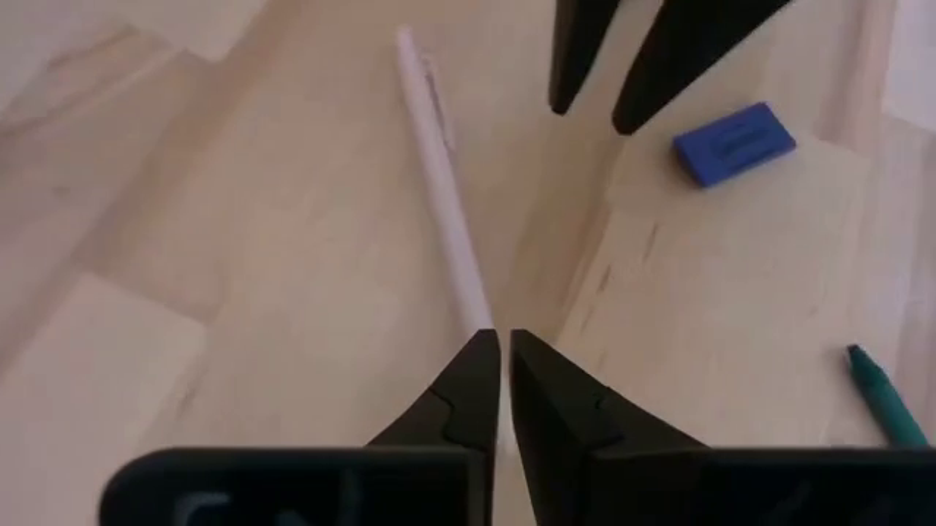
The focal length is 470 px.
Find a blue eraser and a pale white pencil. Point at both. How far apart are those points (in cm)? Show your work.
Blue eraser: pixel (746, 139), depth ≈ 17.2 cm
Pale white pencil: pixel (424, 103), depth ≈ 16.7 cm
Offset across the image ≈ 11.8 cm
Depth offset = 17.2 - 16.7 = 0.5 cm
Total distance = √(offset across the image² + depth offset²) = √(11.8² + 0.5²) = 11.8 cm
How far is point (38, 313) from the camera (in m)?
0.132
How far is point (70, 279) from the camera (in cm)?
13.6
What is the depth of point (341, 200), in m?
0.152
